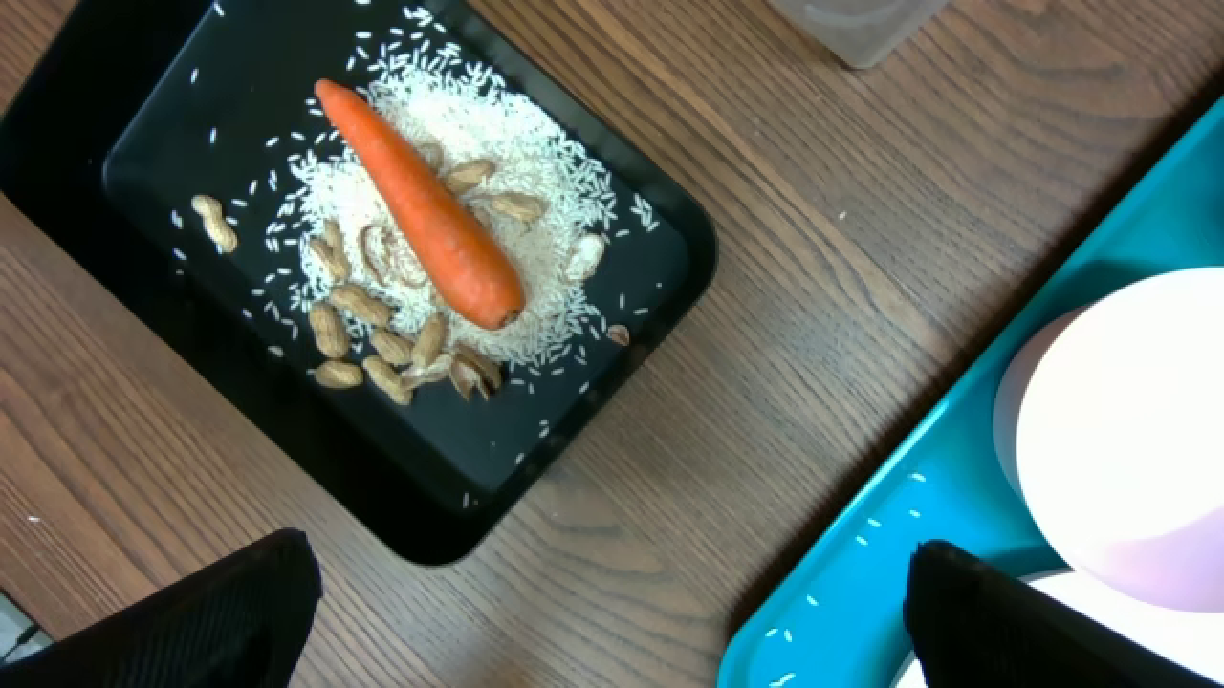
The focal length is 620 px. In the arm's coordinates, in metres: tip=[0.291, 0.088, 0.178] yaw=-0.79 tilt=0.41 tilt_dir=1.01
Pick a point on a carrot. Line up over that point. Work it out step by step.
Carrot: at (465, 264)
Spot straight below the gripper: (651, 396)
Gap right in the picture ≈ -0.072 m
Gap up in the picture ≈ 0.056 m
Picture right, in the arm's axes = (cos(yaw), sin(yaw)) = (cos(-0.79), sin(-0.79)) = (0.704, -0.710)
Picture up, in the arm's axes = (-sin(yaw), cos(yaw)) = (0.710, 0.704)
Move = gap right × picture right + gap up × picture up = -0.072 × (0.704, -0.710) + 0.056 × (0.710, 0.704) = (-0.011, 0.091) m
New position = tip + move = (0.291, 0.088) + (-0.011, 0.091) = (0.280, 0.179) m
Length of the move = √((-0.011)² + 0.091²) = 0.092 m
Lined up before the move (within 0.02 m)? 0.092 ≥ 0.02, so no
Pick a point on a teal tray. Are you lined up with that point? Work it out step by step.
Teal tray: at (823, 639)
Spot straight below the gripper: (651, 396)
Gap right in the picture ≈ 0.078 m
Gap up in the picture ≈ -0.107 m
Picture right, in the arm's axes = (cos(yaw), sin(yaw)) = (cos(-0.79), sin(-0.79)) = (0.704, -0.710)
Picture up, in the arm's axes = (-sin(yaw), cos(yaw)) = (0.710, 0.704)
Move = gap right × picture right + gap up × picture up = 0.078 × (0.704, -0.710) + (-0.107) × (0.710, 0.704) = (-0.021, -0.131) m
New position = tip + move = (0.291, 0.088) + (-0.021, -0.131) = (0.270, -0.043) m
Length of the move = √((-0.021)² + (-0.131)²) = 0.133 m
Lined up (within 0.02 m)? 0.133 ≥ 0.02, so no
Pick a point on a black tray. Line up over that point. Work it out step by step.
Black tray: at (108, 159)
Spot straight below the gripper: (651, 396)
Gap right in the picture ≈ -0.266 m
Gap up in the picture ≈ 0.110 m
Picture right, in the arm's axes = (cos(yaw), sin(yaw)) = (cos(-0.79), sin(-0.79)) = (0.704, -0.710)
Picture up, in the arm's axes = (-sin(yaw), cos(yaw)) = (0.710, 0.704)
Move = gap right × picture right + gap up × picture up = -0.266 × (0.704, -0.710) + 0.110 × (0.710, 0.704) = (-0.109, 0.266) m
New position = tip + move = (0.291, 0.088) + (-0.109, 0.266) = (0.182, 0.354) m
Length of the move = √((-0.109)² + 0.266²) = 0.287 m
Lined up before the move (within 0.02 m)? 0.287 ≥ 0.02, so no
